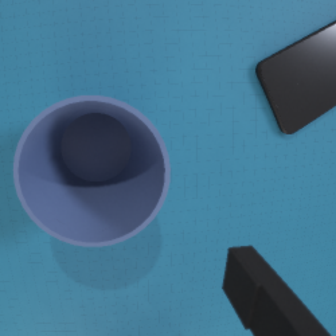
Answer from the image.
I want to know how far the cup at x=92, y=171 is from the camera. Estimated at 25.3cm.
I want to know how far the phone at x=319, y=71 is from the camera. Estimated at 26.3cm.
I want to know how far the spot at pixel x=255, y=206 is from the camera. Estimated at 29.2cm.
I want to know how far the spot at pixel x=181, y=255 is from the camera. Estimated at 29.2cm.
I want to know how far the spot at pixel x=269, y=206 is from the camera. Estimated at 29.5cm.
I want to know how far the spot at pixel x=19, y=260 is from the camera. Estimated at 26.5cm.
